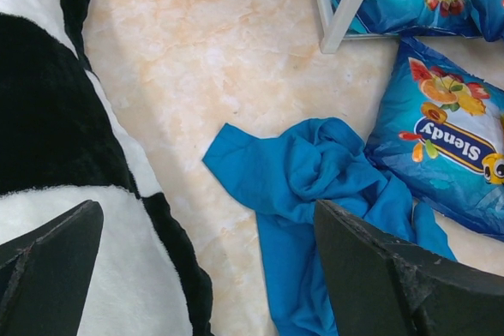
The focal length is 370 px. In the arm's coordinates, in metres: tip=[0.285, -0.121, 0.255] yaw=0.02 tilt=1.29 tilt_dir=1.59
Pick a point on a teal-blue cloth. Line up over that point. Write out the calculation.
Teal-blue cloth: pixel (298, 168)
Spot straight below the gripper: (204, 271)
Error right in the image ≈ 0.094 m
Error up in the image ≈ 0.102 m
Image right, in the arm's axes = (cos(yaw), sin(yaw)) = (cos(0.02), sin(0.02)) = (1.000, 0.020)
Image up, in the arm's axes = (-sin(yaw), cos(yaw)) = (-0.020, 1.000)
Move = error right * image right + error up * image up = 0.094 * (1.000, 0.020) + 0.102 * (-0.020, 1.000) = (0.092, 0.104) m
Target = tip + move = (0.285, -0.121) + (0.092, 0.104) = (0.377, -0.017) m
Length of the move = sqrt(0.092^2 + 0.104^2) = 0.139 m
Lined up already (within 0.02 m)? 0.139 >= 0.02, so no
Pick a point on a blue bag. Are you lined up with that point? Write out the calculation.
Blue bag: pixel (437, 136)
Spot straight below the gripper: (204, 271)
Error right in the image ≈ 0.238 m
Error up in the image ≈ 0.134 m
Image right, in the arm's axes = (cos(yaw), sin(yaw)) = (cos(0.02), sin(0.02)) = (1.000, 0.020)
Image up, in the arm's axes = (-sin(yaw), cos(yaw)) = (-0.020, 1.000)
Move = error right * image right + error up * image up = 0.238 * (1.000, 0.020) + 0.134 * (-0.020, 1.000) = (0.235, 0.139) m
Target = tip + move = (0.285, -0.121) + (0.235, 0.139) = (0.520, 0.018) m
Length of the move = sqrt(0.235^2 + 0.139^2) = 0.273 m
Lined up (within 0.02 m)? 0.273 >= 0.02, so no
